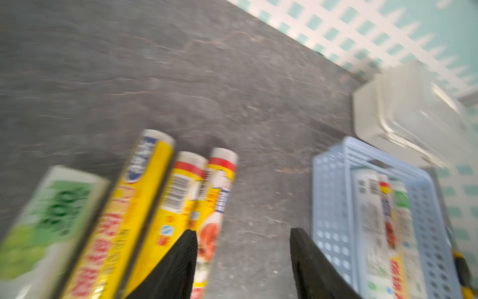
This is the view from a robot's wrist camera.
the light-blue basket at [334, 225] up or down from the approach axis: Down
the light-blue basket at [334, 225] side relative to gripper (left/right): Right
